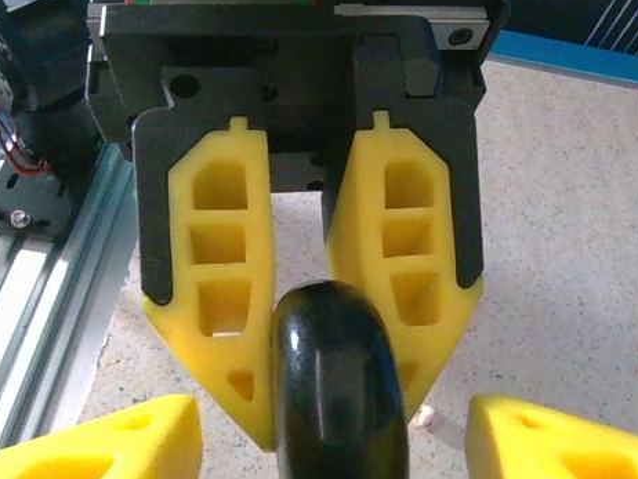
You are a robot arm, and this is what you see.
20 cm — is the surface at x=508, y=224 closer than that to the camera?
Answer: No
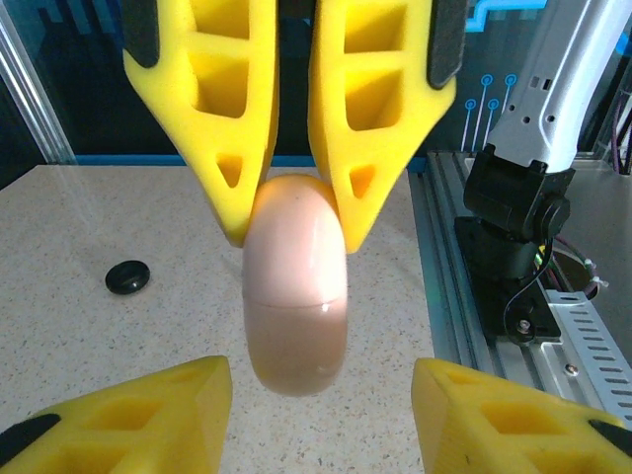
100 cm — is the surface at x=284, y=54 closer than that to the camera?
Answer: Yes
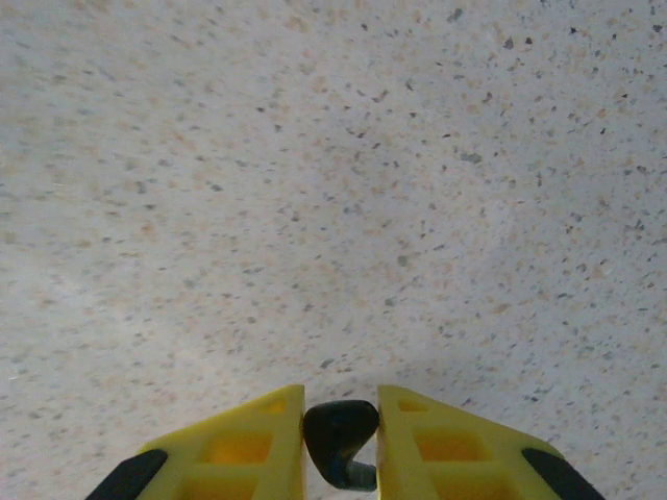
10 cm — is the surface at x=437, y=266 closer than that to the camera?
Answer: No
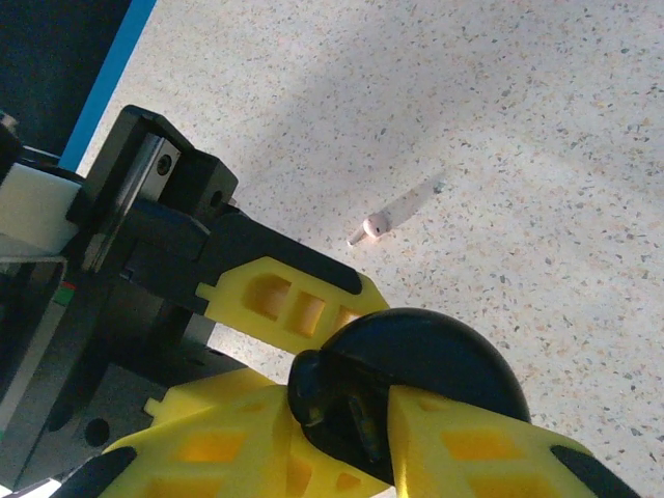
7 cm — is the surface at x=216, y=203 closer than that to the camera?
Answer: No
